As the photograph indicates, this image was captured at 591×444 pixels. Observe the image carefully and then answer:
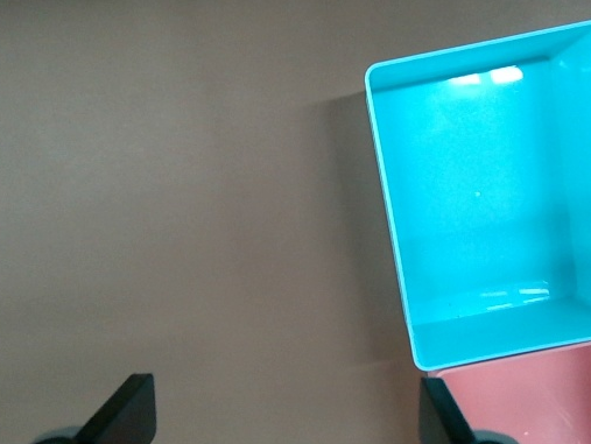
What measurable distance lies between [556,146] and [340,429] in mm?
449

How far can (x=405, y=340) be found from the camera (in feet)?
1.86

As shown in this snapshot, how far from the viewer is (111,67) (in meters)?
0.55

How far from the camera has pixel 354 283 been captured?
562mm

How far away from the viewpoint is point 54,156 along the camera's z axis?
1.858 feet

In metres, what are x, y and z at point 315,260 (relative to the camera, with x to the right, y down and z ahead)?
(0.025, 0.048, 0.561)

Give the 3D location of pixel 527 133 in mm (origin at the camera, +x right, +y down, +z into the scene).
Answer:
(280, -107, 527)

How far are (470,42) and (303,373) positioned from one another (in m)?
0.46

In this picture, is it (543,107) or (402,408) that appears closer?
(543,107)

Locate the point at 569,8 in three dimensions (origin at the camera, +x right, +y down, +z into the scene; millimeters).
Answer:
(320, -250, 505)

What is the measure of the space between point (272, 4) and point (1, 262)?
464 mm

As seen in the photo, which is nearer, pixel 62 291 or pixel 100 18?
pixel 100 18

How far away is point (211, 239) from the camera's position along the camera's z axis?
566 millimetres

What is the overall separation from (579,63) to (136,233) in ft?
1.79

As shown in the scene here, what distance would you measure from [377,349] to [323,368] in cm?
7.3

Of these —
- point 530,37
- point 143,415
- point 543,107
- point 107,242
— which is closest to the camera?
point 143,415

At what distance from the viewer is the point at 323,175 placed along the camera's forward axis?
0.55m

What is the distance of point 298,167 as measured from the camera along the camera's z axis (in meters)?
0.55

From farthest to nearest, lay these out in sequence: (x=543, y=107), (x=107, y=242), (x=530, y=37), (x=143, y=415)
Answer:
(x=107, y=242), (x=543, y=107), (x=530, y=37), (x=143, y=415)

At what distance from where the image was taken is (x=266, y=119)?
1.785 ft

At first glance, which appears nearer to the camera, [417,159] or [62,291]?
[417,159]

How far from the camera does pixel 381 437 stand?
1.914 feet

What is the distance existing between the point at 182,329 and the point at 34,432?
9.82 inches
